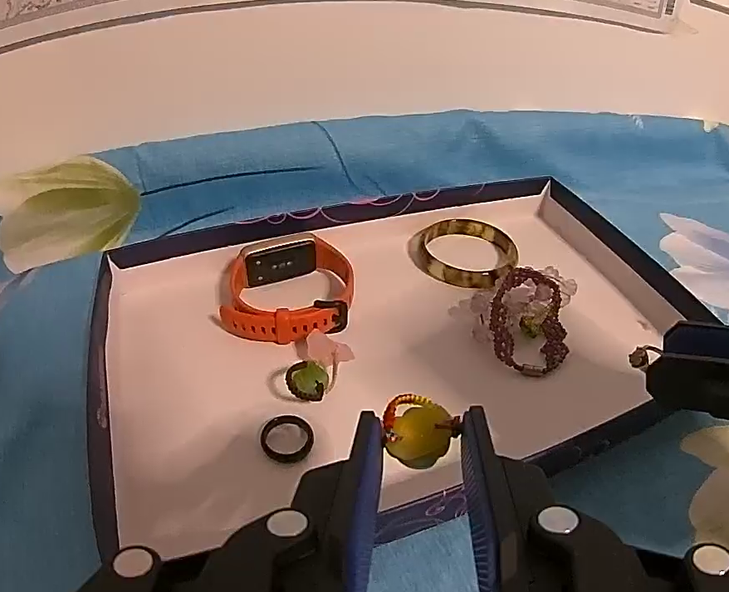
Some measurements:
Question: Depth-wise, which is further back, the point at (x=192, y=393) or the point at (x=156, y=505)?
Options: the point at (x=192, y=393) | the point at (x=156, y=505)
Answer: the point at (x=192, y=393)

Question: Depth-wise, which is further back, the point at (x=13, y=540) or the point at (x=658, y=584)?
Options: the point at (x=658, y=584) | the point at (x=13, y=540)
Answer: the point at (x=13, y=540)

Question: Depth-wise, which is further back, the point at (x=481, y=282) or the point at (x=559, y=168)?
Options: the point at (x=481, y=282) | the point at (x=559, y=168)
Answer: the point at (x=559, y=168)

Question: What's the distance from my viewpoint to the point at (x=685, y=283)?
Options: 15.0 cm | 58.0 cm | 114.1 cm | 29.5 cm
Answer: 29.5 cm

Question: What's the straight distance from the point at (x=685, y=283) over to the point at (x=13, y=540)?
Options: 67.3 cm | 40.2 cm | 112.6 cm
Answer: 40.2 cm

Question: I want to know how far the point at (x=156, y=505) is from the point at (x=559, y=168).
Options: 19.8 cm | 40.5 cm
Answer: 40.5 cm

